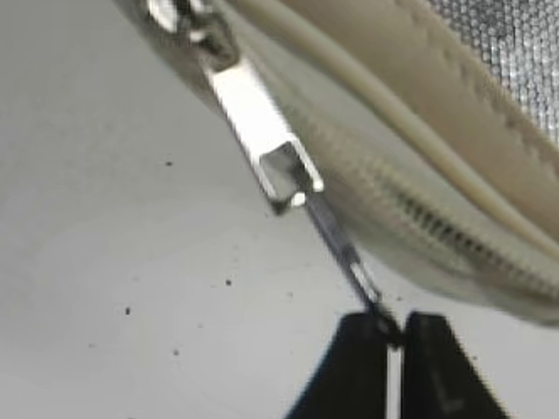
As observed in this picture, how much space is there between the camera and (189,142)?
23.1 cm

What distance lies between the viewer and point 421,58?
98mm

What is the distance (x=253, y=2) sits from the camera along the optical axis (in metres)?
0.10

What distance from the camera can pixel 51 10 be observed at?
219 millimetres

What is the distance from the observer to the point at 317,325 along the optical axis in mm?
247

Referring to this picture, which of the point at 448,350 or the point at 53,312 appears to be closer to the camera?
the point at 448,350

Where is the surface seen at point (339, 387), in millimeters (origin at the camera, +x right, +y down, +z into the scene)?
(7, 20, 96)

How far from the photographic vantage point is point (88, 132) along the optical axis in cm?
22.6

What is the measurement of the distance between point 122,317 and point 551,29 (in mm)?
163

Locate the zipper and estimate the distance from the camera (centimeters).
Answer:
(509, 258), 10.5 centimeters

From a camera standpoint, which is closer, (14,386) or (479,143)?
(479,143)

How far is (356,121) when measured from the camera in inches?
4.15

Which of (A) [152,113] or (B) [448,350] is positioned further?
(A) [152,113]

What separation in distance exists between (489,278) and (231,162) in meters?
0.13

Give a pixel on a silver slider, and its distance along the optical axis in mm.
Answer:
[233,100], 105 mm

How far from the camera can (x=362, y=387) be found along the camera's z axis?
96 mm

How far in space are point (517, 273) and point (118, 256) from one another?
14.7cm

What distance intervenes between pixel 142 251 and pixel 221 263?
22 mm

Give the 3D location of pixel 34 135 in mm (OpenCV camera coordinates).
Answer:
(-63, -20, 223)
